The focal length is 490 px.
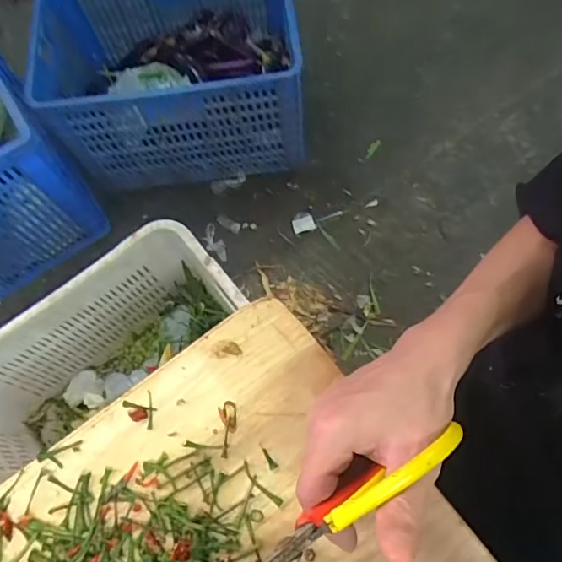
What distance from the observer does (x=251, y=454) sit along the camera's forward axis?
0.391 meters

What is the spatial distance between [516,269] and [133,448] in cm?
32.8

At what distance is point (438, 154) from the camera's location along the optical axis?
4.487 feet

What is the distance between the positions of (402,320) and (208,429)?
876 millimetres

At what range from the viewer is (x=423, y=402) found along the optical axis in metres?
0.290

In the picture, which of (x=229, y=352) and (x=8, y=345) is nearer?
(x=229, y=352)

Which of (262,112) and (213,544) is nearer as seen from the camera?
(213,544)

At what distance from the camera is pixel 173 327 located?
1.043 m

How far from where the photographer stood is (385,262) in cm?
123.7

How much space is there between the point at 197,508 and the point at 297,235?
98.3cm

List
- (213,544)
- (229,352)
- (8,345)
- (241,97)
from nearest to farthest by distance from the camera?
(213,544), (229,352), (8,345), (241,97)

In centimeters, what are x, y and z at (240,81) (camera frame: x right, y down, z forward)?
(-8.8, -43.2, 105.2)

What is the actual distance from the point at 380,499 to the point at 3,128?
1.165 meters

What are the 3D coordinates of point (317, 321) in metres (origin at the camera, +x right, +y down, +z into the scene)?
(0.090, 0.101, 1.191)

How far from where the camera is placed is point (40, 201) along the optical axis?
111.3 cm

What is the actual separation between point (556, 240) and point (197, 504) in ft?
1.097

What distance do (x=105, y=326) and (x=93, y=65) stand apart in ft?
2.659

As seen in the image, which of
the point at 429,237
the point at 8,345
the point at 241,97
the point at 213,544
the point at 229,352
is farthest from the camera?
the point at 429,237

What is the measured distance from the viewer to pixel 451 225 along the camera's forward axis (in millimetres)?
1226

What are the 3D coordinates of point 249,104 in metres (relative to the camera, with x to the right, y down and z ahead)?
(-0.073, -0.413, 1.135)

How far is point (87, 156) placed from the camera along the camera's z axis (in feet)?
4.057

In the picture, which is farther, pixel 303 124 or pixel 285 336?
pixel 303 124

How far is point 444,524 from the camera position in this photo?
36.3 cm
